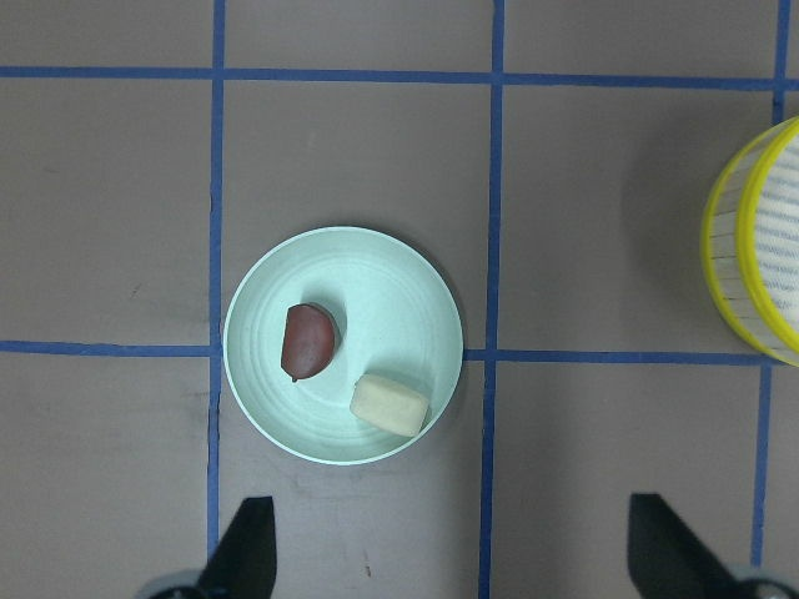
(1) Is the cream bun located at (390, 404) less than 60 cm from the gripper's fingertips? Reply YES or NO.
Solution: YES
(2) Is the brown bun located at (308, 343) less than 80 cm from the gripper's fingertips? Reply YES or NO.
Solution: YES
